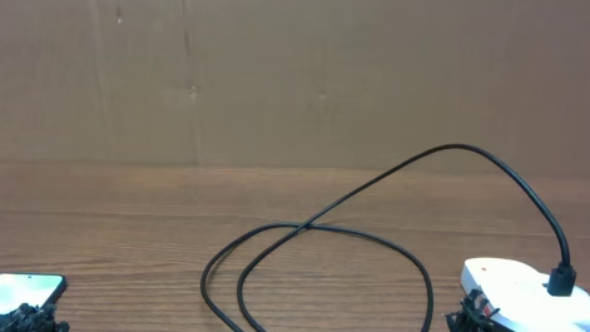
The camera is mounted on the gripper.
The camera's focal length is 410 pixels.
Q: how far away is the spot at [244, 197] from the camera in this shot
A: Roughly 0.550 metres.
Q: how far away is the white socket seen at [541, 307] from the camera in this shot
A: Roughly 0.290 metres.
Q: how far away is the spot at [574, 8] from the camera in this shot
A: Roughly 0.544 metres.
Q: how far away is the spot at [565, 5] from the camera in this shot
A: Roughly 0.543 metres.
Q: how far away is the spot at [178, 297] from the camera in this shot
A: Roughly 0.364 metres.
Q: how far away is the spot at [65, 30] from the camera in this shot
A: Roughly 0.575 metres.
